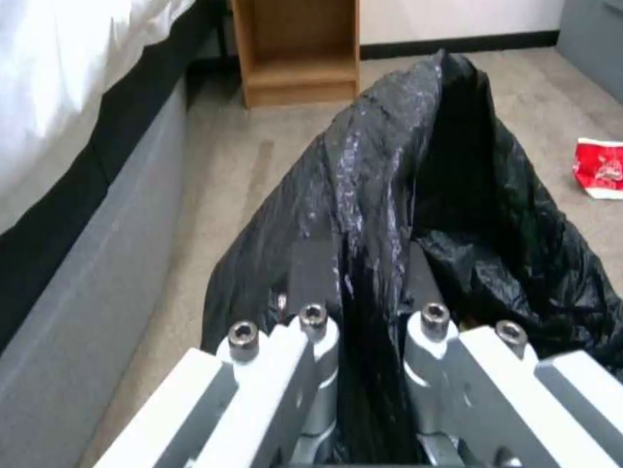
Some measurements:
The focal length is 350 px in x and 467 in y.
[request] The spot at (70,106) is how far from the camera?
[reply] From the look of it, the spot at (70,106) is 15.4 inches from the camera.
[request] What's the z-distance of the spot at (606,190) from the camera?
[reply] The distance from the camera to the spot at (606,190) is 30.3 inches.
[request] Find the depth of the spot at (608,37).
[reply] The spot at (608,37) appears at a camera distance of 42.3 inches.
